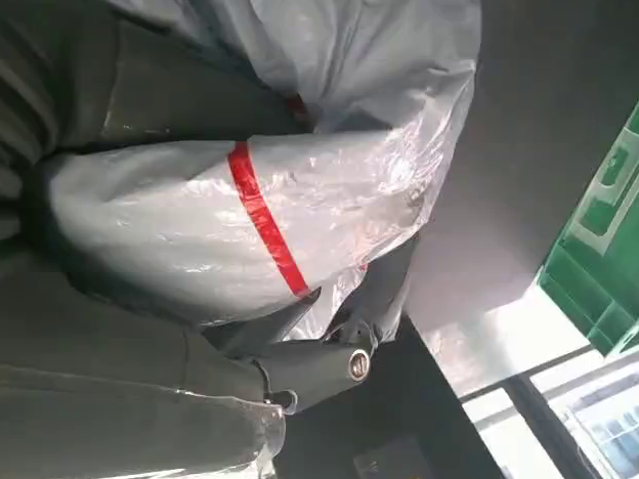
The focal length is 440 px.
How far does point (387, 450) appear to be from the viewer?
26.7cm

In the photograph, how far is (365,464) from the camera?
26.3 centimetres

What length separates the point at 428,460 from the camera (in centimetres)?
26.2

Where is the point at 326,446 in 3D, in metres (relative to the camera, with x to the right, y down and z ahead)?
(0.004, 0.128, 0.271)

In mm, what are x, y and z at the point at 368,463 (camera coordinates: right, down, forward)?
(29, 135, 264)

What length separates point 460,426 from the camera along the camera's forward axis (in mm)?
272

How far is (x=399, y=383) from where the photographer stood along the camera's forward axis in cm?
29.3

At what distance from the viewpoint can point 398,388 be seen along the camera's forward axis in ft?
0.95

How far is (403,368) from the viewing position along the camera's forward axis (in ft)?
0.98

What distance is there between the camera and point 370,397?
0.29 meters

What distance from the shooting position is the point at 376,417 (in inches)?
11.04
